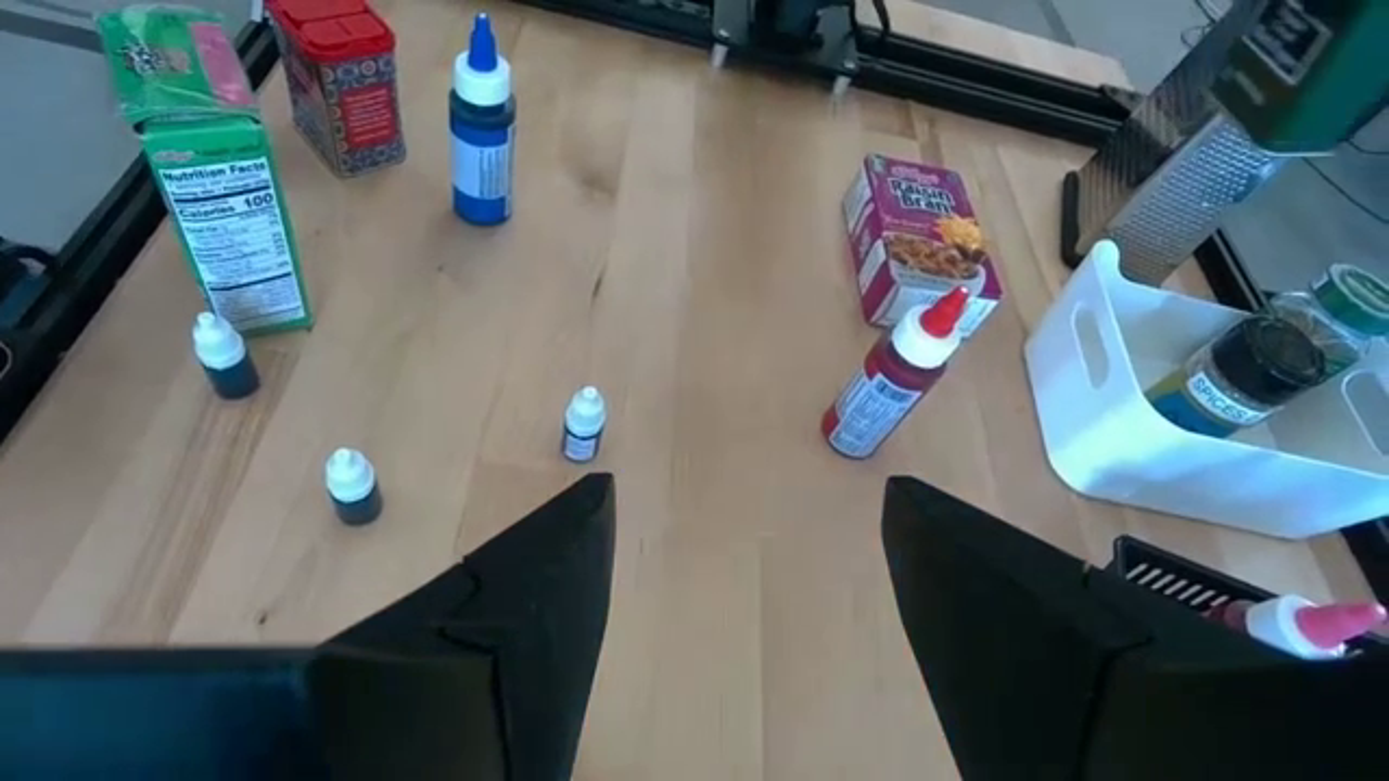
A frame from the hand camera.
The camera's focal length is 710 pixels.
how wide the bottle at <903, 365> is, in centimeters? 3.2 cm
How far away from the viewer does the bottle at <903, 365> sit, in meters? 0.326 m
